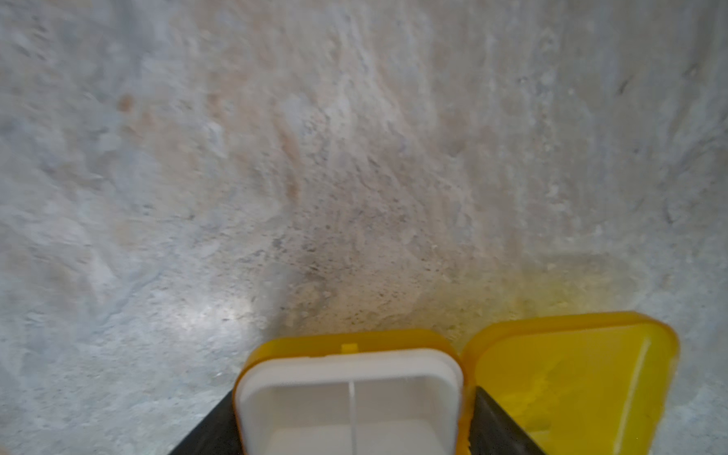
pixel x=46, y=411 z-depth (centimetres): 10.1
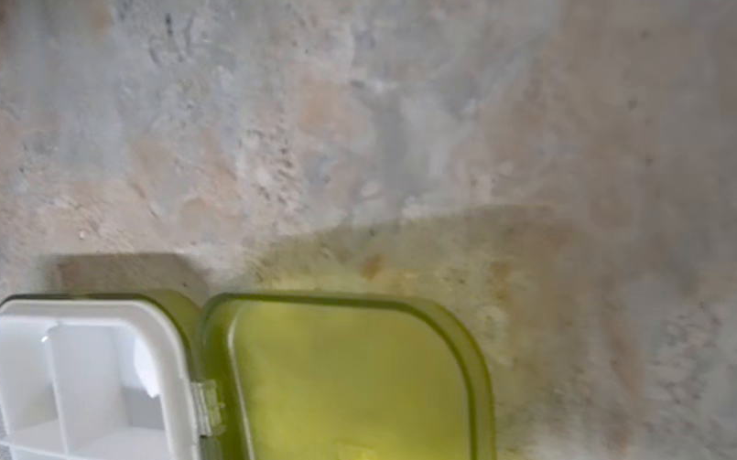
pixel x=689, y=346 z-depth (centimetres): 9.7
